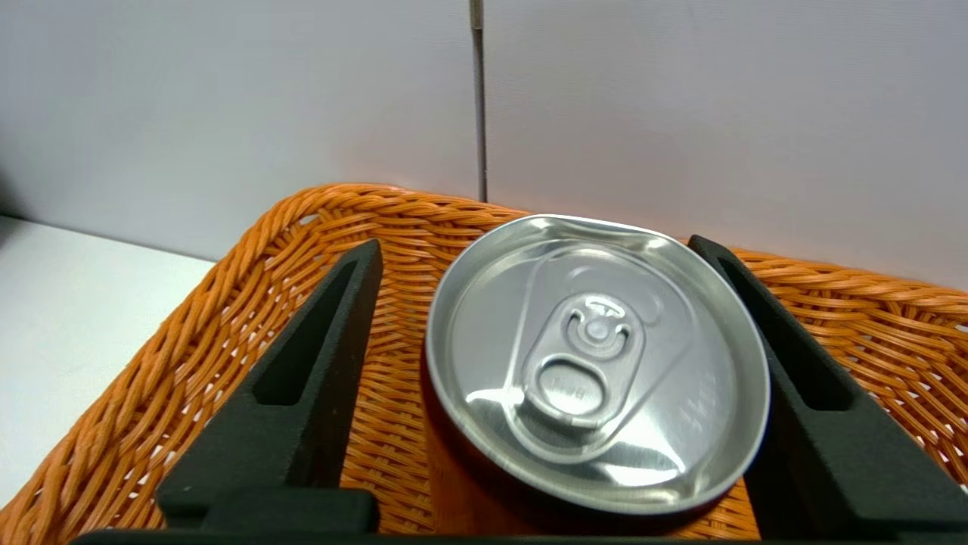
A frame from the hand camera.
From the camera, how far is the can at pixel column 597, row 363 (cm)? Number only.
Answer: 7.9
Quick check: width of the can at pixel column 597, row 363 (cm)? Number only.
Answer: 5.4
